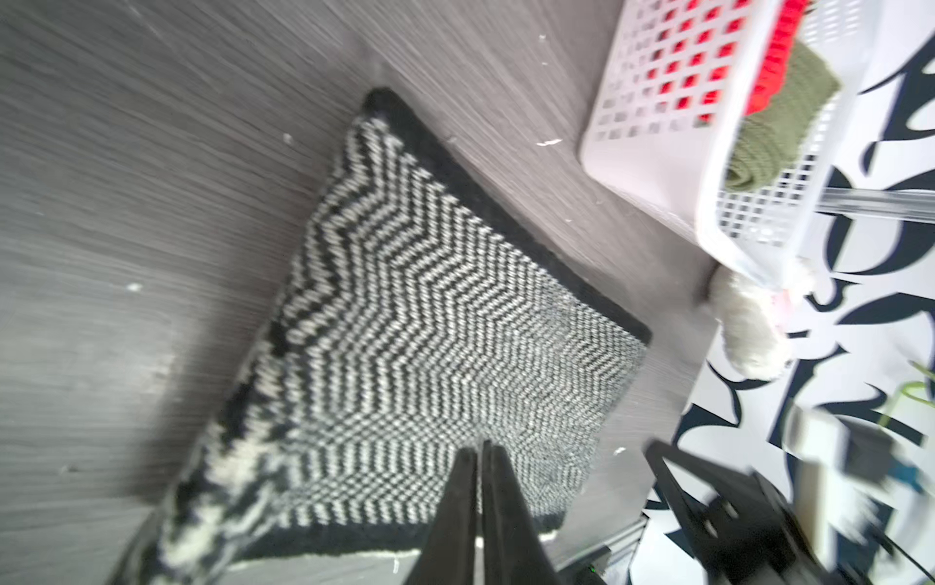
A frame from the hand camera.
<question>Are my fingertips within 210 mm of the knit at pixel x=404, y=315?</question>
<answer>Yes.</answer>
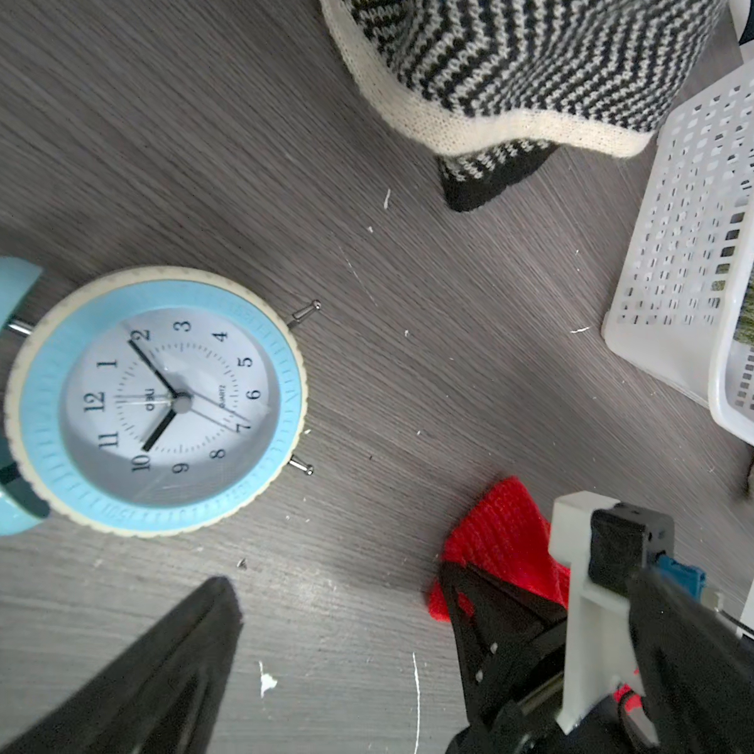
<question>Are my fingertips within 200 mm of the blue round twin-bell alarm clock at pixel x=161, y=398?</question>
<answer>Yes.</answer>
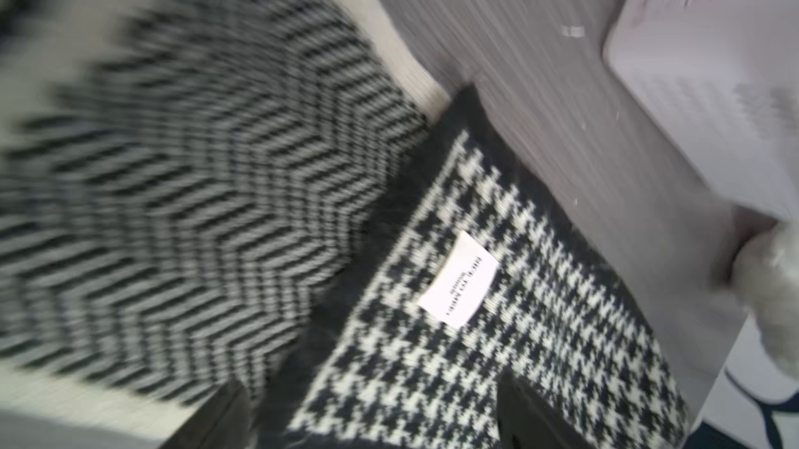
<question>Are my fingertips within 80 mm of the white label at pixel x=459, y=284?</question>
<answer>No.</answer>
